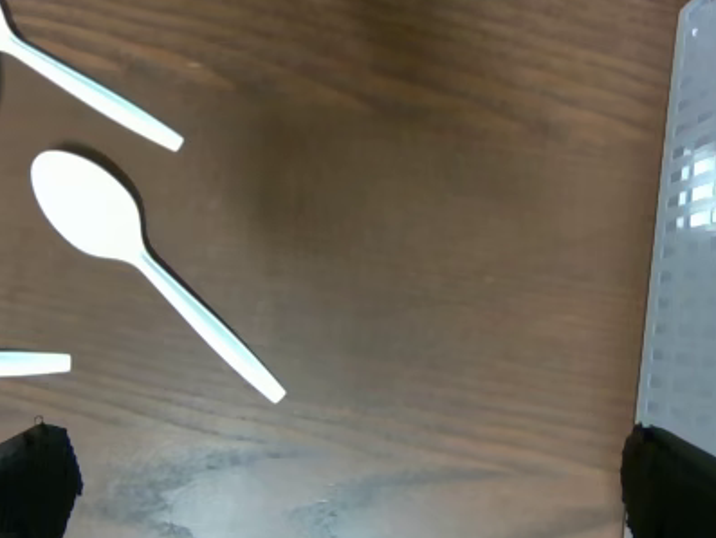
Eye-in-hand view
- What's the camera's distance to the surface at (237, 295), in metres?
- It's about 0.301 metres away.
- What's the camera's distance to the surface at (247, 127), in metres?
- It's about 0.307 metres away.
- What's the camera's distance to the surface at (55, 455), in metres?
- It's about 0.091 metres away.
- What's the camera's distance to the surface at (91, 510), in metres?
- It's about 0.287 metres away.
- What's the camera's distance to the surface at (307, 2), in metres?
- It's about 0.315 metres away.
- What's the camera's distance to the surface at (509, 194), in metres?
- It's about 0.320 metres away.
